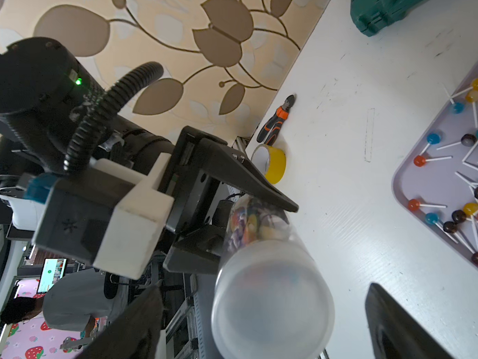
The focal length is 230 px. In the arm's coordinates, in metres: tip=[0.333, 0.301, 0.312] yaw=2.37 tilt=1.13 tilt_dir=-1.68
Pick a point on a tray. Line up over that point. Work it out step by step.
Tray: at (430, 182)
Spot straight below the gripper: (468, 272)
Gap right in the picture: about -0.016 m
Gap up in the picture: about 0.102 m
Picture right, in the arm's axes = (cos(yaw), sin(yaw)) = (cos(2.37), sin(2.37)) = (-0.717, 0.697)
Picture up, in the arm's axes = (-sin(yaw), cos(yaw)) = (-0.697, -0.717)
Move = gap right * picture right + gap up * picture up = -0.016 * (-0.717, 0.697) + 0.102 * (-0.697, -0.717) = (-0.060, -0.084) m
Goal = tip + move = (0.333, 0.301) + (-0.060, -0.084) = (0.273, 0.217) m
Distance to move = sqrt((-0.060)^2 + (-0.084)^2) = 0.103 m
Lined up before moving (within 0.02 m)? 0.103 >= 0.02, so no
